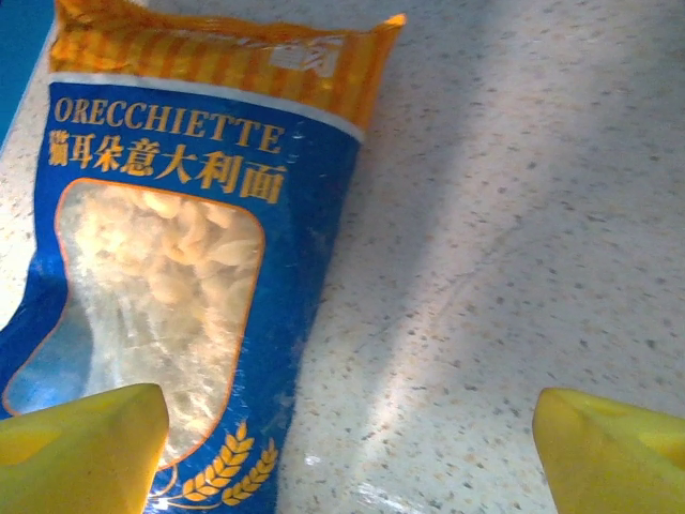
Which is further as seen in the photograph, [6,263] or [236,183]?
[6,263]

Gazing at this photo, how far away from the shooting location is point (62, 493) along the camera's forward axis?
0.06 metres

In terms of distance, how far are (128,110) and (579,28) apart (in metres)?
0.22

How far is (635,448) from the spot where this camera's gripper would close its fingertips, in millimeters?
53

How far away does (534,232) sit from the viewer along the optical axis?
19.9cm

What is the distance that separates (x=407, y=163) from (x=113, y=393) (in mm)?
171

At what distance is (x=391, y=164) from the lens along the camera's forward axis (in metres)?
0.22

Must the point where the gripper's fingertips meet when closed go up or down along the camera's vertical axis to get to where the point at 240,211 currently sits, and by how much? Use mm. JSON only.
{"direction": "up", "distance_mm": 52}

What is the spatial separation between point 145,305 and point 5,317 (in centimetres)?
13.7

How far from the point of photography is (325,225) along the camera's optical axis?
18.3 cm

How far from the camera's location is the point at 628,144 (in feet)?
0.64

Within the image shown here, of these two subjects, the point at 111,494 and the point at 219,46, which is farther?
the point at 219,46

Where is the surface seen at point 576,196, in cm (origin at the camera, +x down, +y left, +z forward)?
(-2.9, -11.2, 19.7)

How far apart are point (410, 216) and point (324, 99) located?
72 millimetres

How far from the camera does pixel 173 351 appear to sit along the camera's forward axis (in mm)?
172

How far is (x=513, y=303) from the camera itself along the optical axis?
19.7 centimetres

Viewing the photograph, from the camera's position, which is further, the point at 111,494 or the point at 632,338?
the point at 632,338

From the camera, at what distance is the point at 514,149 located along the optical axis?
20.5cm

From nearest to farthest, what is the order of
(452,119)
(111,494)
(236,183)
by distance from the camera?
(111,494), (236,183), (452,119)

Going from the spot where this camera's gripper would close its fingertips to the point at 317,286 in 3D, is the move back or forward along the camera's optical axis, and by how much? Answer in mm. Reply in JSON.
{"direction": "forward", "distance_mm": 98}

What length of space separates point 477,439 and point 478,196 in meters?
0.12

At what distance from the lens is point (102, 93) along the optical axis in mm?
189

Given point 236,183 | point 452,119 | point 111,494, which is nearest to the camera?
point 111,494

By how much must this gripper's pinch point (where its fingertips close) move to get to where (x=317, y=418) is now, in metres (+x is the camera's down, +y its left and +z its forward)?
(0.047, 0.014, 0.116)

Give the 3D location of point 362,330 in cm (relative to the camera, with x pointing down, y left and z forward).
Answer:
(3.7, -1.0, 21.0)

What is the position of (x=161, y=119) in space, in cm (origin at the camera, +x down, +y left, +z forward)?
(-5.8, 7.7, 17.7)

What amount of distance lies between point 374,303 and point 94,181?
143mm
